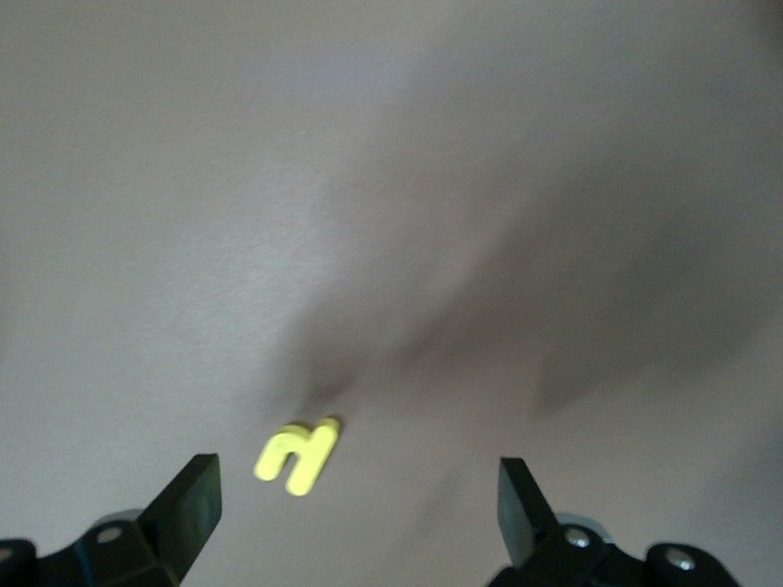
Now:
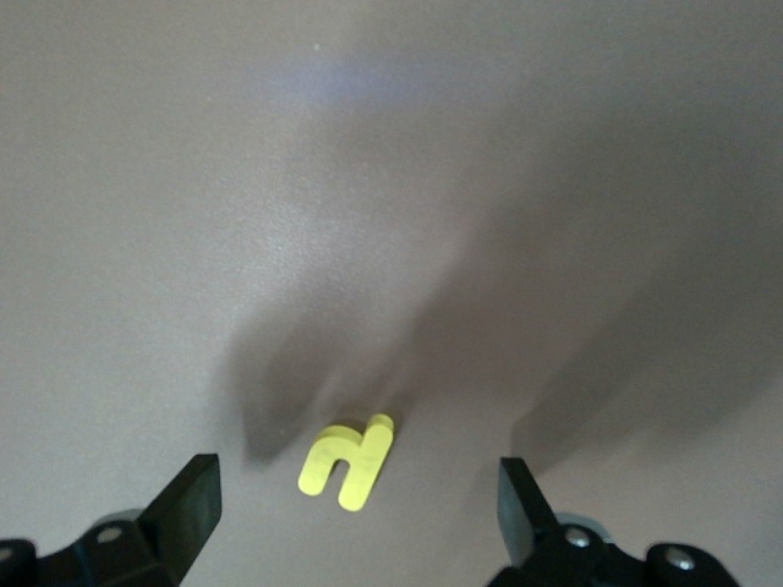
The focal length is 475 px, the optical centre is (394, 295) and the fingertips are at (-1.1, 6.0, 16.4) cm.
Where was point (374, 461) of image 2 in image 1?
[319, 455]
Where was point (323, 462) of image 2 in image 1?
[278, 454]
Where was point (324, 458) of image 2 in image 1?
[279, 451]
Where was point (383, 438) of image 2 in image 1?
[328, 436]
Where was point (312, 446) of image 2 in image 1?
[270, 441]
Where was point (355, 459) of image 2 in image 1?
[305, 452]
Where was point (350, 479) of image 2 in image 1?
[299, 469]
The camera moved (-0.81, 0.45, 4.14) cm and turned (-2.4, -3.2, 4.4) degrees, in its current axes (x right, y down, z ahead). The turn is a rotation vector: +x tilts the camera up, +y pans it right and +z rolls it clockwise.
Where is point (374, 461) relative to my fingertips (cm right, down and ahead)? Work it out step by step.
In image 1: (319, 455)
Lens distortion: small
With the camera's turn undone = (319, 455) rotated by (2.4, 3.2, -4.4) degrees = (358, 436)
Parallax in y = 436 - 461 = -25 px
Pixels from centre = 436 - 295 = 141 px
Depth = (focal length * move down - pixels from centre * move ahead) / parallax = (475 * 0.45 - 141 * 4.14) / (-25) = (213.75 - 583.74) / (-25) = -369.99 / (-25) = 14.8 cm
Right of the camera = (x - centre x) * depth / focal length = (374 - 394) * 14.8 / 475 = -0.6 cm
Down from the camera = (y - centre y) * depth / focal length = (461 - 295) * 14.8 / 475 = 5.2 cm
From the fingertips = (right, down, depth) - fingertips = (-0.6, 5.2, 14.8) - (-1.1, 6.0, 16.4) = (0.5, -0.8, -1.6) cm
Between the fingers? yes
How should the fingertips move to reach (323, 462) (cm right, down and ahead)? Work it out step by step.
In image 1: (278, 454)
Lens distortion: small
With the camera's turn undone = (278, 454) rotated by (2.4, 3.2, -4.4) degrees = (318, 438)
Parallax in y = 438 - 462 = -24 px
Pixels from centre = 438 - 295 = 143 px
Depth = (focal length * move down - pixels from centre * move ahead) / parallax = (475 * 0.45 - 143 * 4.14) / (-24) = (213.75 - 592.02) / (-24) = -378.27 / (-24) = 15.8 cm
Right of the camera = (x - centre x) * depth / focal length = (323 - 394) * 15.8 / 475 = -2.4 cm
Down from the camera = (y - centre y) * depth / focal length = (462 - 295) * 15.8 / 475 = 5.6 cm
From the fingertips = (right, down, depth) - fingertips = (-2.4, 5.6, 15.8) - (-1.1, 6.0, 16.4) = (-1.3, -0.4, -0.6) cm
Between the fingers? yes
